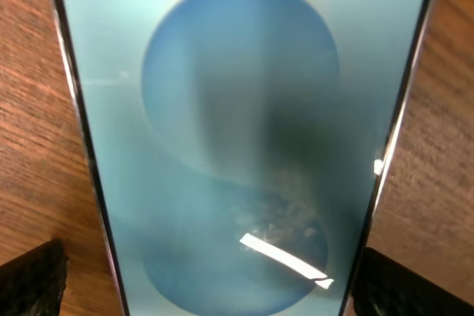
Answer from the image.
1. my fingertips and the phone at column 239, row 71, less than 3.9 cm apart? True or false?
false
